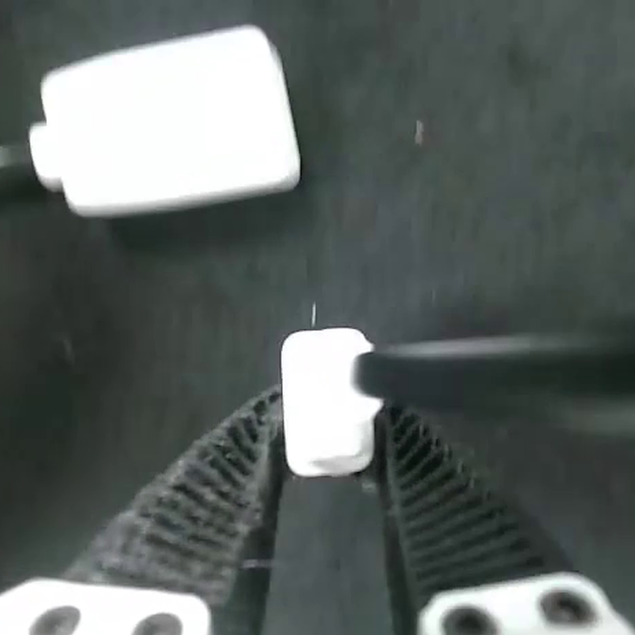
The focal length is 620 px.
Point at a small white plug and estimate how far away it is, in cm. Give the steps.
Location: (327, 391)
Edges: (329, 329), (335, 476)
Apparent span = sqrt((335 - 329)^2 + (476 - 329)^2) = 147 px
Physical span ≈ 2.8 cm
Distance = focal length * physical span / apparent span = 620 * 2.8 / 147 = 11.8 cm
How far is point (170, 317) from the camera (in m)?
0.152
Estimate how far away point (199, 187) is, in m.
0.127
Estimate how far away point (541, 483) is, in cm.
15.5
